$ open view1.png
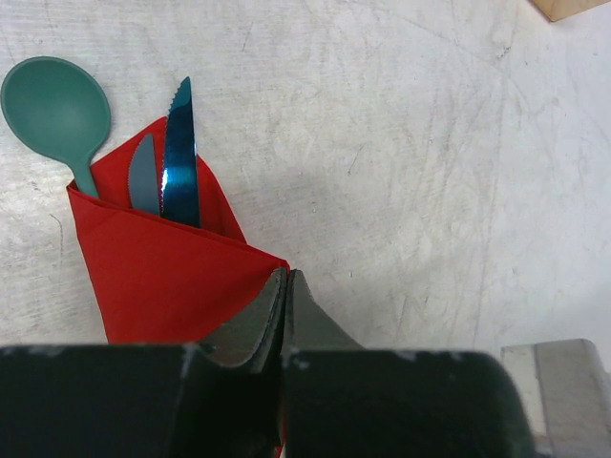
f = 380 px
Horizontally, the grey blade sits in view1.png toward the left.
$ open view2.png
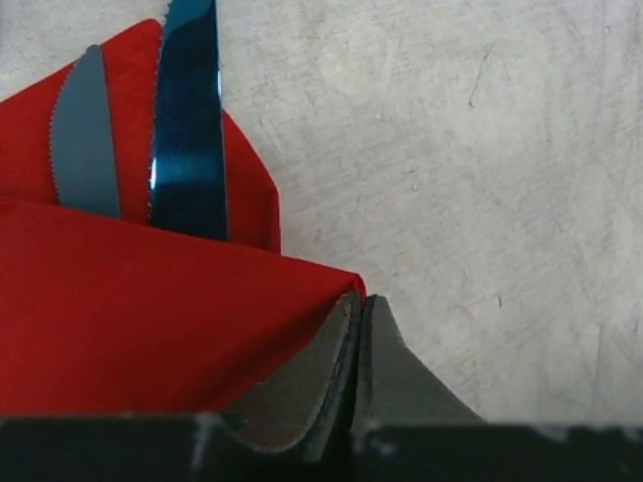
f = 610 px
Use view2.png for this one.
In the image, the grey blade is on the left.
